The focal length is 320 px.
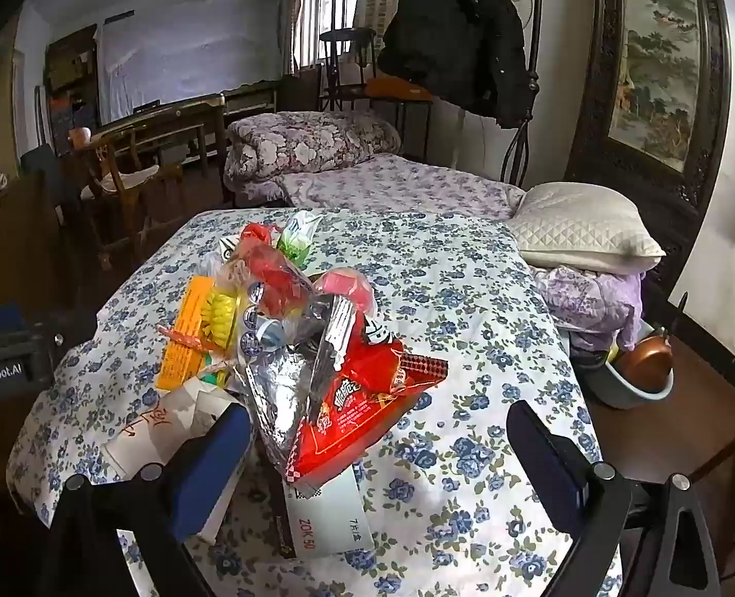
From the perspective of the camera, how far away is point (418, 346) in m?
0.239

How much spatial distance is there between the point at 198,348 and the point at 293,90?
3.301 metres

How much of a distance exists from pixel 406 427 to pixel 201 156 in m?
2.849

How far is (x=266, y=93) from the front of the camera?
2840 mm

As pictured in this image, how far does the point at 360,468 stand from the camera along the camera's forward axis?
163 mm

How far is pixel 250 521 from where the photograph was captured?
0.132 m

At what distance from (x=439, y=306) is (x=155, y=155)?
280.2cm

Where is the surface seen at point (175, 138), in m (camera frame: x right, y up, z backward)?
(-1.228, 1.035, -1.566)

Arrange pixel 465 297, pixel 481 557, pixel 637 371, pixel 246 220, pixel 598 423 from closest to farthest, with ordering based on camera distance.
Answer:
1. pixel 481 557
2. pixel 465 297
3. pixel 246 220
4. pixel 637 371
5. pixel 598 423

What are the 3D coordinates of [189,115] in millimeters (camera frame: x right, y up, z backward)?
(-1047, 1085, -1417)

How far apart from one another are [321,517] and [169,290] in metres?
0.285

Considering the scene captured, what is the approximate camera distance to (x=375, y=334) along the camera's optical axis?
14.8 centimetres

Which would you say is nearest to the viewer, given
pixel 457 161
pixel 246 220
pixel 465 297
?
pixel 465 297

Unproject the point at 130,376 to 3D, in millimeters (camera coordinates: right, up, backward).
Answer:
(-198, -61, -204)

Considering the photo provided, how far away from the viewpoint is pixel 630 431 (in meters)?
0.640

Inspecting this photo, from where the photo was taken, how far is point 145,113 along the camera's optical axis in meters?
1.244

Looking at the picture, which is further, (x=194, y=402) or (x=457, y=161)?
(x=457, y=161)

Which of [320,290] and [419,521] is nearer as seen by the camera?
[419,521]

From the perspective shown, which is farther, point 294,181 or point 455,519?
point 294,181

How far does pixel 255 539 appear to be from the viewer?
124 millimetres

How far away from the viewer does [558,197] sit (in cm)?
74.7

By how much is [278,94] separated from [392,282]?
11.662 ft

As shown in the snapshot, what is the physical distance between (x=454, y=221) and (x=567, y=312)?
0.255 metres
